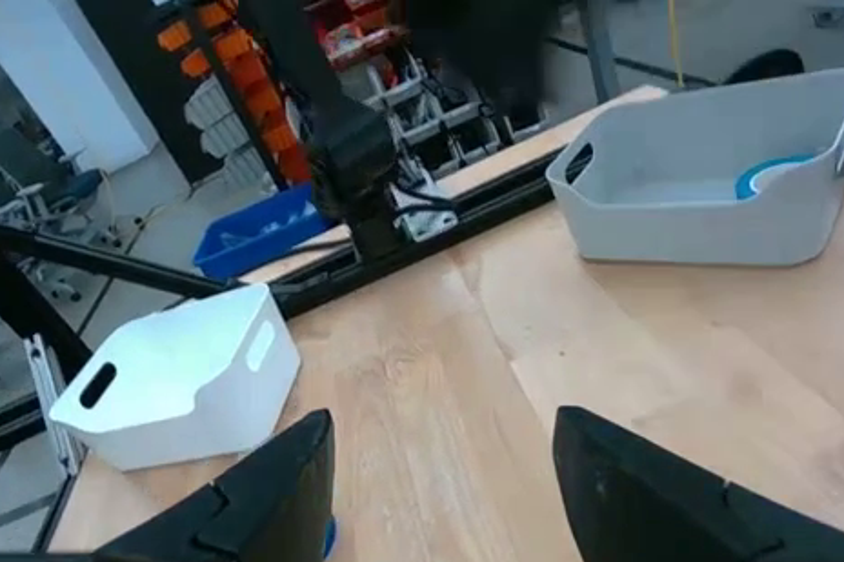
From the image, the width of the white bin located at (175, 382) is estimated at 21.8 cm.
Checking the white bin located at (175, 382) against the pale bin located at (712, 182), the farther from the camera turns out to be the white bin.
